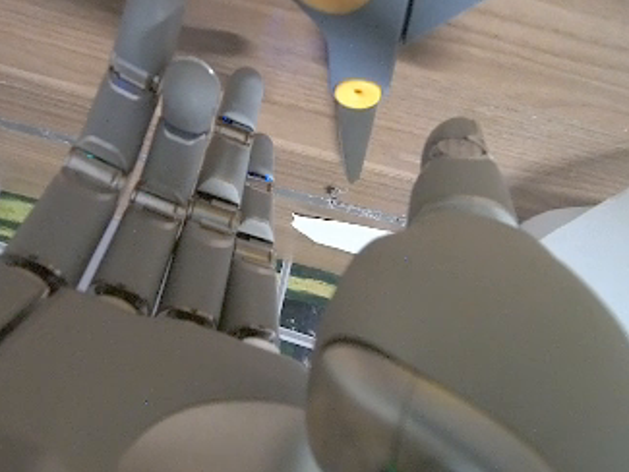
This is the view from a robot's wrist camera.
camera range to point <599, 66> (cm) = 15.5
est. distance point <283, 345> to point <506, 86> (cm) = 44.7
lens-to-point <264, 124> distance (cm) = 22.6
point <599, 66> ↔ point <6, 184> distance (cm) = 55.4
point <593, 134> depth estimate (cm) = 19.3
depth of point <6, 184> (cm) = 46.3
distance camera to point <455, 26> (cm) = 14.4
